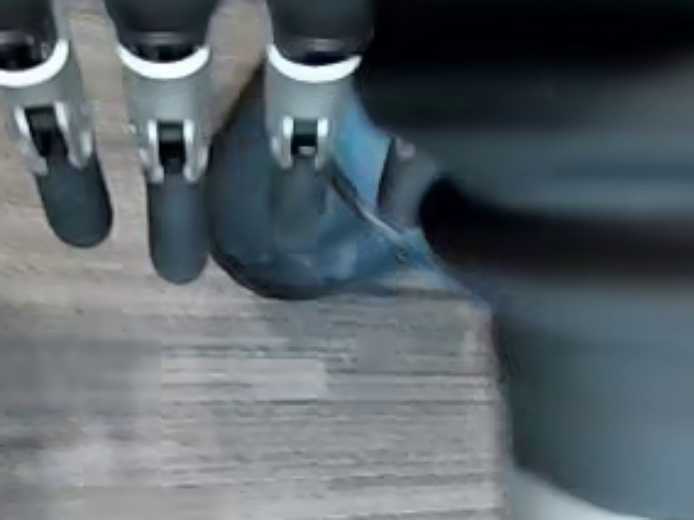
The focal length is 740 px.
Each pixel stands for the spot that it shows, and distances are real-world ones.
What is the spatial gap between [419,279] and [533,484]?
0.616 metres

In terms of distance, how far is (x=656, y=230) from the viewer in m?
0.065

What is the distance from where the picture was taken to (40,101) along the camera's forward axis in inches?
4.95

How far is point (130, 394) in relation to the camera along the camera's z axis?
0.580 meters

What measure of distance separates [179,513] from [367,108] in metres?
0.573

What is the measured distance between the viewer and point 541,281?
0.231ft

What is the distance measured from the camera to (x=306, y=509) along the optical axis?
2.073 feet

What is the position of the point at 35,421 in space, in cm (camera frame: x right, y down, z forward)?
(-24.2, 12.3, 54.0)

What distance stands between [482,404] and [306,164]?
0.630 meters

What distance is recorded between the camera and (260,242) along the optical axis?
0.545 meters

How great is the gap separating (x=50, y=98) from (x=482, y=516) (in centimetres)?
68.5

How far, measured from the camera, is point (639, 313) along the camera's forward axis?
0.068 metres

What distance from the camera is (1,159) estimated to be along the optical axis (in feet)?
1.878

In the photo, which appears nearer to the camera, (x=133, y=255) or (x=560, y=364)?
(x=560, y=364)

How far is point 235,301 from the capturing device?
0.640 metres

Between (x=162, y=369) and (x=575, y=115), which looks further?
(x=162, y=369)

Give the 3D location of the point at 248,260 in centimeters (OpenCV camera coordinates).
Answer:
(-7.5, 0.0, 56.0)

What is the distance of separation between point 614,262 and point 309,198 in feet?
0.372

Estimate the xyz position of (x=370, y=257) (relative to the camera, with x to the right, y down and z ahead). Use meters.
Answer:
(0.017, -0.001, 0.565)

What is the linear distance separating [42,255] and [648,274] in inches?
22.44
